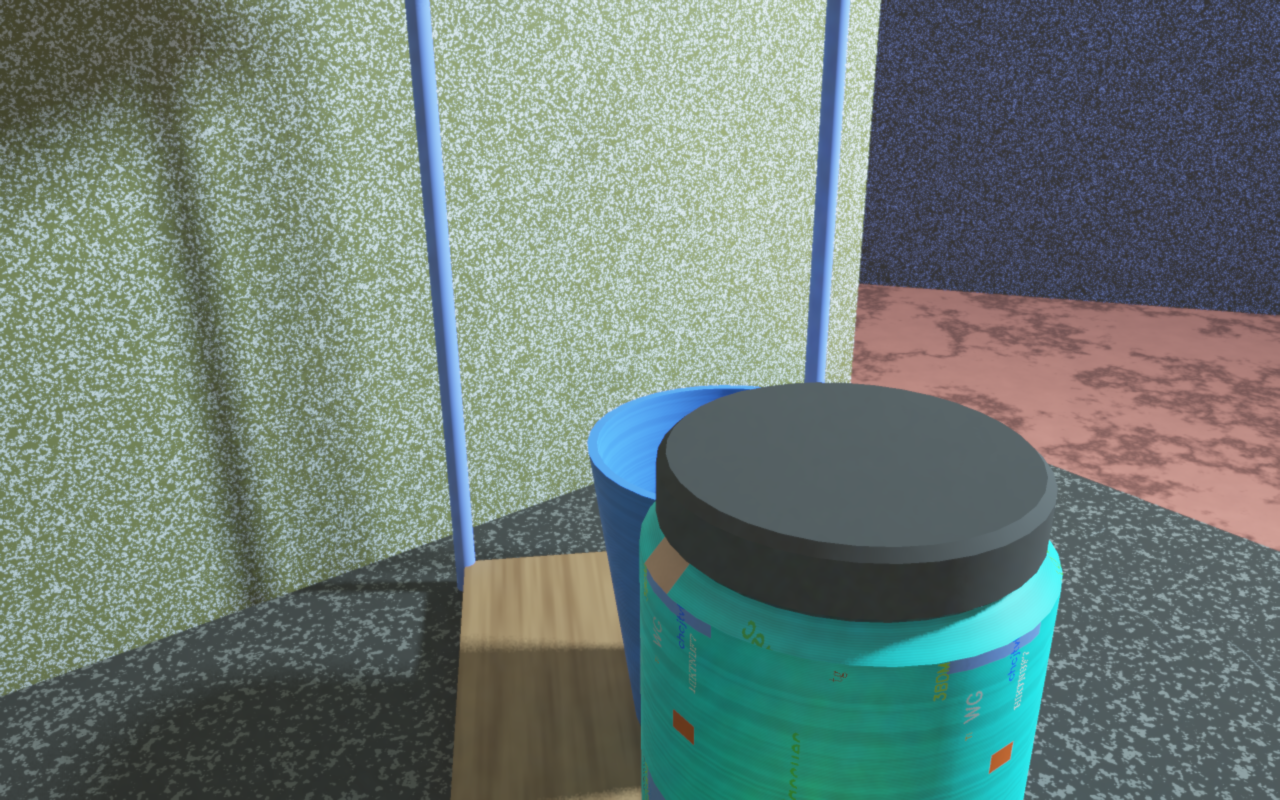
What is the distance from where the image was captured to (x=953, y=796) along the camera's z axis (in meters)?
0.185

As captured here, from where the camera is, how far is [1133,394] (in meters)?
2.279

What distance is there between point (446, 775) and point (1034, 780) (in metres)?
0.196

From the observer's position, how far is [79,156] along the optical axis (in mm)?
355

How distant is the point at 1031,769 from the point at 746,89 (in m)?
0.356

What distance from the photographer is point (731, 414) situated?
0.218m

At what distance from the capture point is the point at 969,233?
2.950 m

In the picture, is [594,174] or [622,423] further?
[594,174]

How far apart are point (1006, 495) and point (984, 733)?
0.043 m

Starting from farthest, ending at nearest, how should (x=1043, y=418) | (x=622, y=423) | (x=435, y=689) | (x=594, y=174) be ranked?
1. (x=1043, y=418)
2. (x=594, y=174)
3. (x=435, y=689)
4. (x=622, y=423)

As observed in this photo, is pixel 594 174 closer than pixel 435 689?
No

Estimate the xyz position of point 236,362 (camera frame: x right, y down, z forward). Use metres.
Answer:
(-0.163, -0.015, 0.412)

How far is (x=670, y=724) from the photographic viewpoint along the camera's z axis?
0.201 m

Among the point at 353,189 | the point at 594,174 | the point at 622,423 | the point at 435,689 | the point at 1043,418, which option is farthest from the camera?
the point at 1043,418

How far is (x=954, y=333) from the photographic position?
2672 mm

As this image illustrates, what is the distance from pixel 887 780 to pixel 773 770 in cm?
2.0

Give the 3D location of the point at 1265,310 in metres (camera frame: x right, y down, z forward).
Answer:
(1.719, -0.246, 2.794)

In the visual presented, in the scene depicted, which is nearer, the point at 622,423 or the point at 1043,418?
the point at 622,423

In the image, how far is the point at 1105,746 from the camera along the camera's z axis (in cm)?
35.1

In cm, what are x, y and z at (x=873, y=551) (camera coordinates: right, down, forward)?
(3.8, 2.5, 16.8)

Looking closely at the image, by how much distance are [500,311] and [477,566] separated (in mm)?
123

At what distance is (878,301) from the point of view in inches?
115.56
